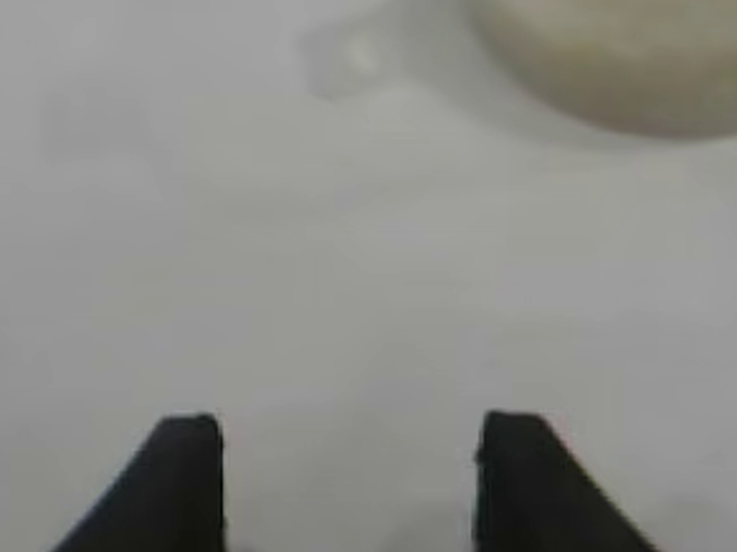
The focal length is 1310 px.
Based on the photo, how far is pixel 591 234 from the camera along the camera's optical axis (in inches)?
7.15

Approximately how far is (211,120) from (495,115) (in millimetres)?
44

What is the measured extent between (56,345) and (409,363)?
0.050 metres

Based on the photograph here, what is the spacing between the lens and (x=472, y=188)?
18.9 centimetres

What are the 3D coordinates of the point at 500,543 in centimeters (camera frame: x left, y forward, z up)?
(-1.1, 11.2, -2.2)

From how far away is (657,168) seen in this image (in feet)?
0.611

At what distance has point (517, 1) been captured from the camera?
0.626 ft

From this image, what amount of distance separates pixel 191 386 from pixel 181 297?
14 mm

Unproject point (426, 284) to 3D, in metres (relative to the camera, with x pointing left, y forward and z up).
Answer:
(-0.008, 0.181, -0.001)

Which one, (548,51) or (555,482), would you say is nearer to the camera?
(555,482)

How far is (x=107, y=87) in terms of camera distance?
210 mm

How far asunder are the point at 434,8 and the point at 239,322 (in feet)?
0.206

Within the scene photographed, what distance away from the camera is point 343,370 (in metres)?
0.176

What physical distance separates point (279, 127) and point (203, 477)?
98 millimetres

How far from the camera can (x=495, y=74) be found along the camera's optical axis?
7.84 inches

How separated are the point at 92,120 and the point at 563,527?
0.424ft

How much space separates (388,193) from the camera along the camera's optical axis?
190 millimetres

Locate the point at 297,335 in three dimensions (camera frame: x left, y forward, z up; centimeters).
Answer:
(1.0, 18.0, -0.8)

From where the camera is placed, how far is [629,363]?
171 millimetres
